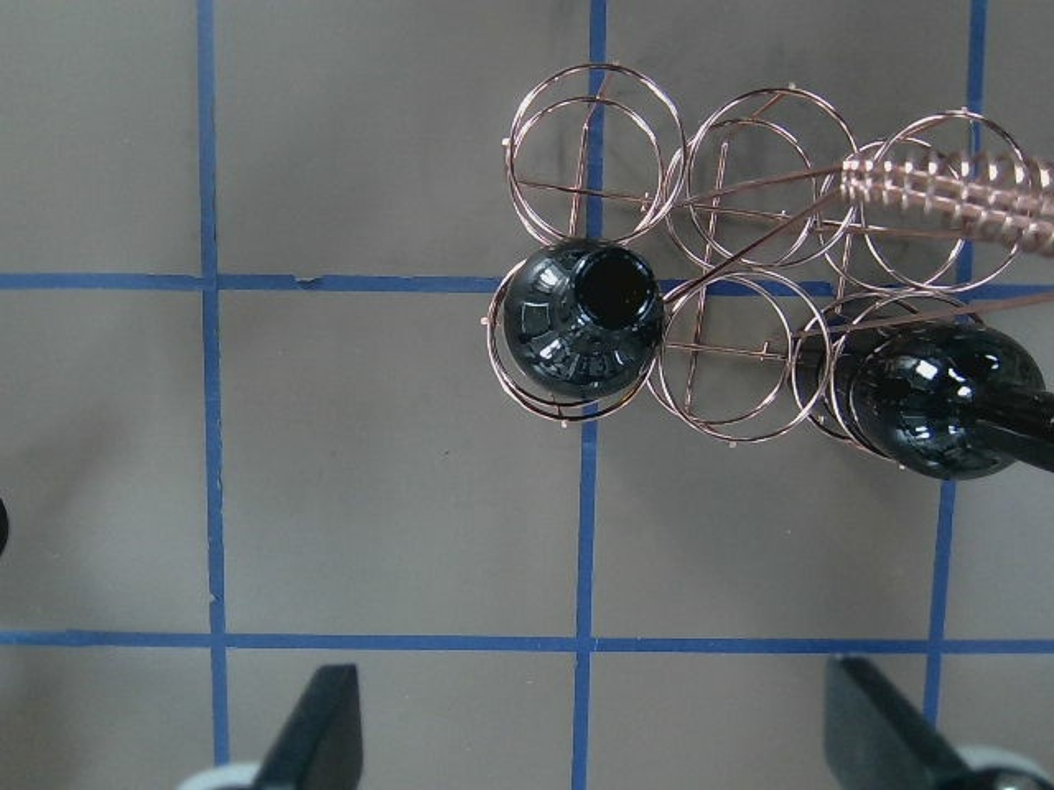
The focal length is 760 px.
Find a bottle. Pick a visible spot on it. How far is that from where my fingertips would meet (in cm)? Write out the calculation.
Where the fingertips would meet: pixel (588, 676), depth ≈ 16.0 cm
Bottle: pixel (583, 313), depth ≈ 23.5 cm
Ahead = object depth - fingertip depth = 23.5 - 16.0 = 7.5 cm
Right of the fingertips ≈ 0.4 cm
Down from the fingertips ≈ -8.4 cm
Distance = sqrt(ahead^2 + right^2 + down^2) = sqrt(7.5^2 + 0.4^2 + (-8.4)^2) = 11.3 cm
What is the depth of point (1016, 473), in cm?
50.2
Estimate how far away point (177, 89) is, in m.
0.471
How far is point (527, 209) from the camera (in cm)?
46.0
